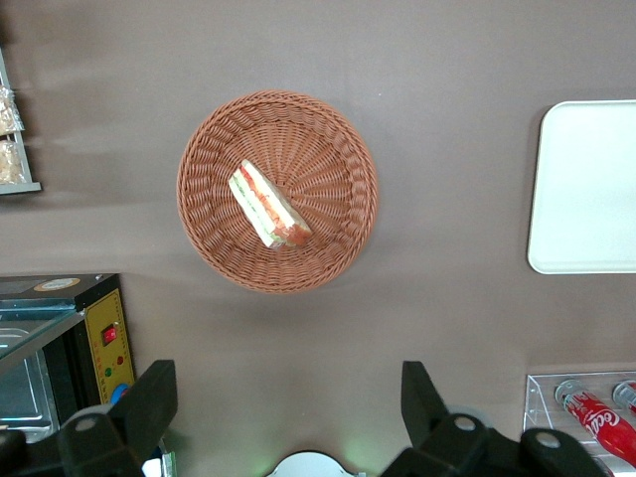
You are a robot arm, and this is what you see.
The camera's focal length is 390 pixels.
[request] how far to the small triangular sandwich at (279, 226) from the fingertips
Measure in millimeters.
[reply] Looks like 349 mm.
